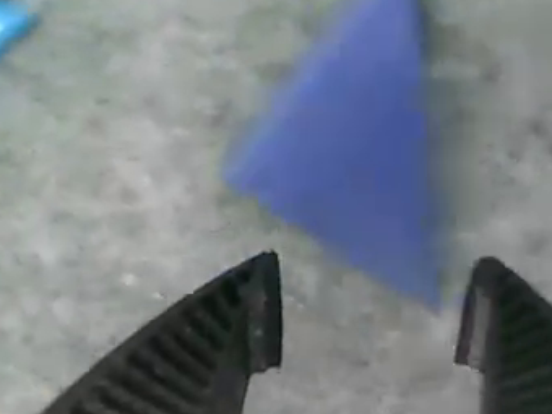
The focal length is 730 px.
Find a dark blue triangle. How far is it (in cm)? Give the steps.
Pixel: (335, 156)
Opposite edges: (251, 134), (426, 123)
Apparent size = sqrt((426 - 251)^2 + (134 - 123)^2) = 175 px
True size ≈ 3.1 cm
Depth = focal length * true size / apparent size = 730 * 3.1 / 175 = 12.9 cm
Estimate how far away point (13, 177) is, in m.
0.134
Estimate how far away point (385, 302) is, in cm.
14.4
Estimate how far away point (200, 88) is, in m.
0.126
